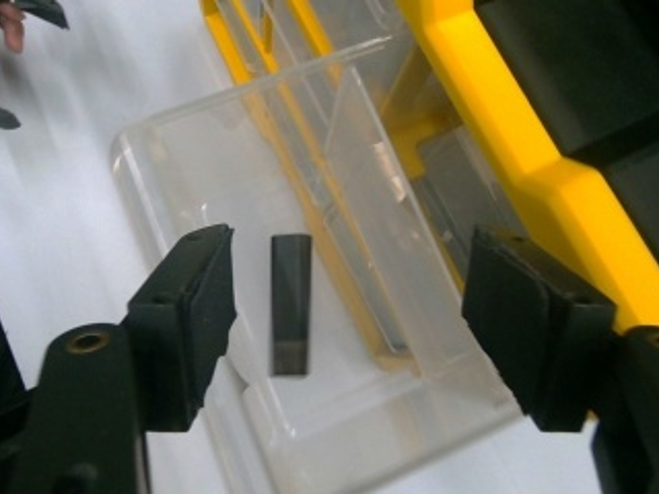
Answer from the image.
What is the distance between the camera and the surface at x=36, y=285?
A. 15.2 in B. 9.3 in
A. 15.2 in
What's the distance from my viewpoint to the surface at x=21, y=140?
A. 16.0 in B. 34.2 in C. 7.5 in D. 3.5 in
A. 16.0 in
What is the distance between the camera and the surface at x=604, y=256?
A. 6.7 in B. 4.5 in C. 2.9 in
B. 4.5 in
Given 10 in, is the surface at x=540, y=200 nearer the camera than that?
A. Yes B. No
A. Yes
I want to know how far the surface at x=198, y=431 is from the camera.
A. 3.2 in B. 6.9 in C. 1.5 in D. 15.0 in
D. 15.0 in
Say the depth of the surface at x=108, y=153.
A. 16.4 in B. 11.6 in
A. 16.4 in
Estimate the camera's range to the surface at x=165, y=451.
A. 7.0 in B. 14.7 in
B. 14.7 in
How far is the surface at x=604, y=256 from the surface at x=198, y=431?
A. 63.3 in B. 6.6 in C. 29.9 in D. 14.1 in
D. 14.1 in
